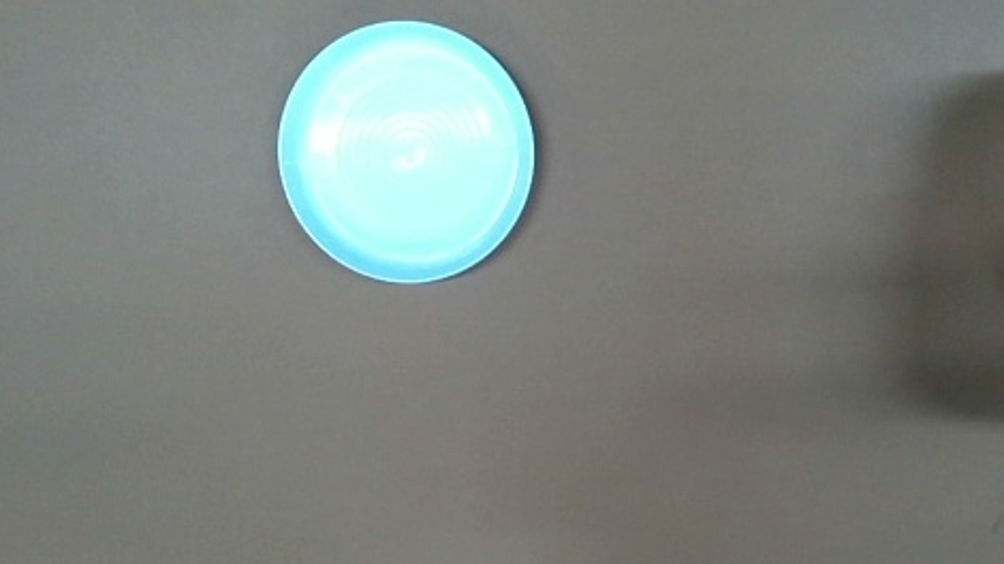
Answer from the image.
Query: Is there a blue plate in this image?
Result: yes
